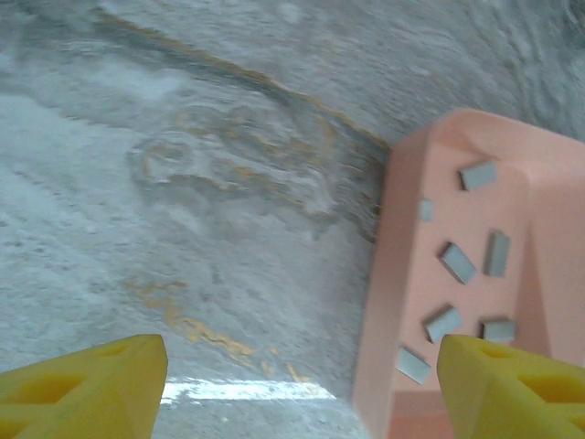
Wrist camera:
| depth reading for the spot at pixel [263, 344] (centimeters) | 18.7 |
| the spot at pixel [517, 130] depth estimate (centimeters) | 18.3 |
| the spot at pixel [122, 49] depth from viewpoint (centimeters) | 15.7 |
